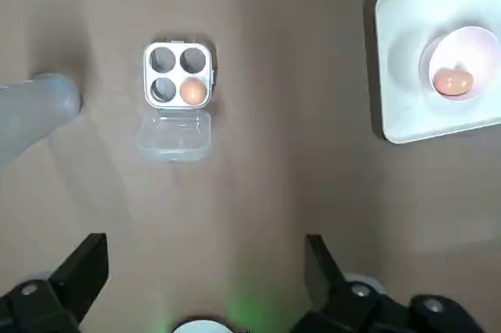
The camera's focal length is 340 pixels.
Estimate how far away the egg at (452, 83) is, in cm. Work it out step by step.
Actual size ≈ 4.6 cm
Edge pixels: (452, 69), (452, 97)
Size in pixels = 97 - 69 = 28 px
Depth = focal length · actual size / size in pixels = 340 · 4.6 / 28 = 55.9 cm
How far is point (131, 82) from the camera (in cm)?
55.0
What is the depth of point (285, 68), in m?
0.559
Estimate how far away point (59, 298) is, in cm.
10.2
